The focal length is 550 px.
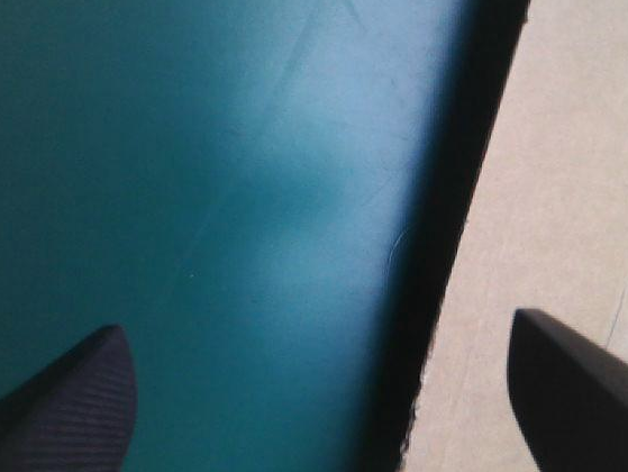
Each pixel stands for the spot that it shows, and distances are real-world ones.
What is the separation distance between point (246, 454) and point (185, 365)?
1.87 inches

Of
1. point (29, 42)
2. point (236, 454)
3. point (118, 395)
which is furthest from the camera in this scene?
point (236, 454)

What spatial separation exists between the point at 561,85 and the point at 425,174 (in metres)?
0.058

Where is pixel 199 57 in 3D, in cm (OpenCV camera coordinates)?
(-4.2, -6.5, 20.0)

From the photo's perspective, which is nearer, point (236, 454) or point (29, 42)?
point (29, 42)

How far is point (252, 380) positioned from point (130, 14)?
0.147m

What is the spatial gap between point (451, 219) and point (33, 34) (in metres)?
0.169

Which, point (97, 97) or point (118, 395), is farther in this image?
point (97, 97)

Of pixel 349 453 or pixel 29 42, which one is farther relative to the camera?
pixel 349 453

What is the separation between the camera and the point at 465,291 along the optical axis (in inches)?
8.06

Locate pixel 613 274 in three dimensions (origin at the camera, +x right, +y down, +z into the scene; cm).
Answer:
(12.8, 1.6, 24.0)

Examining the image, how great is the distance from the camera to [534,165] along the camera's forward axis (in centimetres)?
20.5

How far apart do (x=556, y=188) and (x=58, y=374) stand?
18.4 cm

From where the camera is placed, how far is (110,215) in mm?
208

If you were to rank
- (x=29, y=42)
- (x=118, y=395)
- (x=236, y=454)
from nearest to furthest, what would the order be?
(x=118, y=395) < (x=29, y=42) < (x=236, y=454)

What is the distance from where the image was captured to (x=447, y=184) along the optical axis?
223 millimetres

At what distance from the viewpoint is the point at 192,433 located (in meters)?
0.232

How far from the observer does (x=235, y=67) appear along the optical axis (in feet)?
0.663

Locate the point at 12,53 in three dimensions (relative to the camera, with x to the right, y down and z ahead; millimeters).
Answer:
(-104, -63, 191)

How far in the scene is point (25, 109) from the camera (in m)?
0.195

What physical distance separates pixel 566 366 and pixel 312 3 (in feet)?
0.512

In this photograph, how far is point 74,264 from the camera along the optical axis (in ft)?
0.689

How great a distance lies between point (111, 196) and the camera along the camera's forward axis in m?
0.206
